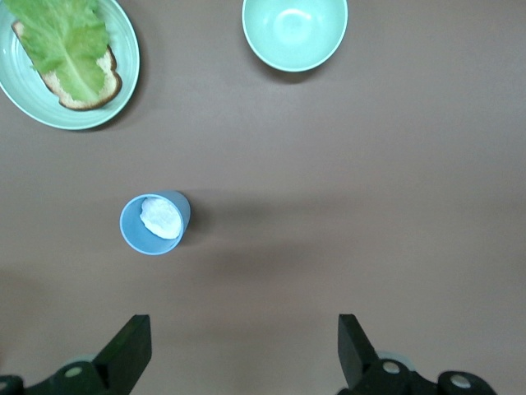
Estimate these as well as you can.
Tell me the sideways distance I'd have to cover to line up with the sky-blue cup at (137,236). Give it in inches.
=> 6.4 in left.
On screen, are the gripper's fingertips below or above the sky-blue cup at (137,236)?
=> Below.
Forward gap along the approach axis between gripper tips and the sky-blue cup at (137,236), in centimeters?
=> 26.5 cm.
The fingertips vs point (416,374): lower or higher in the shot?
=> Higher.
